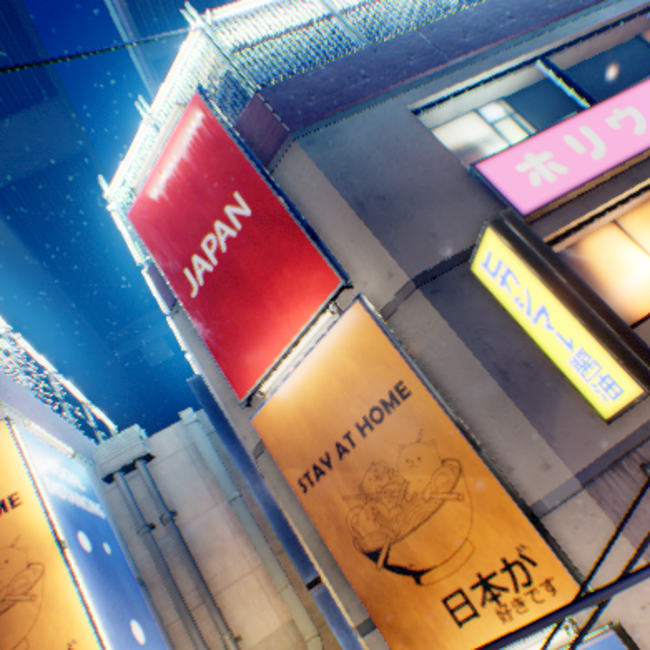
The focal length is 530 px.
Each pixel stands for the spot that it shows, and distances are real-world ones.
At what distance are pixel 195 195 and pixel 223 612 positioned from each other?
7.93 m

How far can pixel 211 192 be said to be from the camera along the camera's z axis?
871 centimetres

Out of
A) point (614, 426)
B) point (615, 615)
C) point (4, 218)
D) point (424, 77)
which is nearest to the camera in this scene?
point (615, 615)

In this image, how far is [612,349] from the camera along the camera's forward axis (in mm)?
5230

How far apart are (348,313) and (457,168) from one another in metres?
2.70

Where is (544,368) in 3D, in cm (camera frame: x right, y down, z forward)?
(260, 53, 611)

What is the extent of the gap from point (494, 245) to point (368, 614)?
512 centimetres

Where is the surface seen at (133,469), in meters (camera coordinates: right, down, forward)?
(-4.18, 3.23, 11.71)

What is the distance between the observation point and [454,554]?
6006mm

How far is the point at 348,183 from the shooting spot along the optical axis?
7.58 meters

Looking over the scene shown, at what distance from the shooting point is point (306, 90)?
8.49m

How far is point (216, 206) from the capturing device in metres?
8.63

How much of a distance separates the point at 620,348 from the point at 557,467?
1437mm

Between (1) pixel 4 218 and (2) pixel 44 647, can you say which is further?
(1) pixel 4 218

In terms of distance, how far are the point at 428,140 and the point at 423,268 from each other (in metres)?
2.30

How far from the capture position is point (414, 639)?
627cm

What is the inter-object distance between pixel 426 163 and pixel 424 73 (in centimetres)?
192

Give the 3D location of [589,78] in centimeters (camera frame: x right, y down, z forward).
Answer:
(479, -438, 976)

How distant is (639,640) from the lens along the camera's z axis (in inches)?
196

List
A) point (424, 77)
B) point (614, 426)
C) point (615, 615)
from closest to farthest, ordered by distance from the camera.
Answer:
1. point (615, 615)
2. point (614, 426)
3. point (424, 77)

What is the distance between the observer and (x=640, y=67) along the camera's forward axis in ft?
32.6

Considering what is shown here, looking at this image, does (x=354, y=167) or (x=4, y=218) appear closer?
(x=354, y=167)
